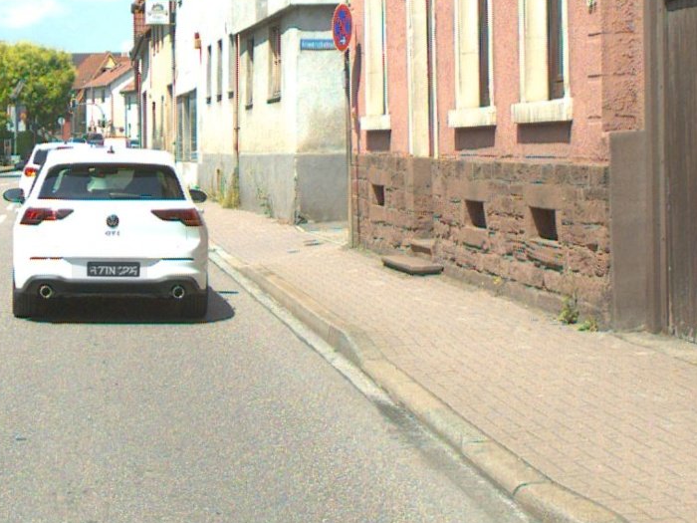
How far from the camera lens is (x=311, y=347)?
12404 millimetres

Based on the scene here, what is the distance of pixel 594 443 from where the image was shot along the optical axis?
26.2 ft

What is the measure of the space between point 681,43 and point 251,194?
19893 millimetres

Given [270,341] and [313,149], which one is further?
[313,149]

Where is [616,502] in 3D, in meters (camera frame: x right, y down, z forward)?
(1.04, 0.90, 6.58)

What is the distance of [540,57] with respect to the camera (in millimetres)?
13395

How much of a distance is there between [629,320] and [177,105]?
120 ft

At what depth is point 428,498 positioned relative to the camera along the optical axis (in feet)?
23.3

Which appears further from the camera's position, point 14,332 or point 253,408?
point 14,332

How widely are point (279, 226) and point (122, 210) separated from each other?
40.1 feet

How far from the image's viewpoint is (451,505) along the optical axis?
7030 mm

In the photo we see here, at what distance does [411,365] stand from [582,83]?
8.71ft

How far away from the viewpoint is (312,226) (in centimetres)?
2506

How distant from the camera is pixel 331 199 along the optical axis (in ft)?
84.1

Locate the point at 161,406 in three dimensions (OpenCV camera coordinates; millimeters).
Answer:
(-1106, 823, 9546)

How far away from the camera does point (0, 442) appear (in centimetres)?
827

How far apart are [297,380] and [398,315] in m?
2.45

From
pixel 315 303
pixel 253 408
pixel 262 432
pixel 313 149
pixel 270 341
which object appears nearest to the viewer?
pixel 262 432

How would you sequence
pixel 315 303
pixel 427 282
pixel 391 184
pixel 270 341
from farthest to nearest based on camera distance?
pixel 391 184
pixel 427 282
pixel 315 303
pixel 270 341

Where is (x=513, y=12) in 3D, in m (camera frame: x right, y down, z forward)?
(1.39, -2.01, 13.74)

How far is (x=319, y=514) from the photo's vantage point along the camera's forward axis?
680cm

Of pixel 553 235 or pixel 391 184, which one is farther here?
pixel 391 184

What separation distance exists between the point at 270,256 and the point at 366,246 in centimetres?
134
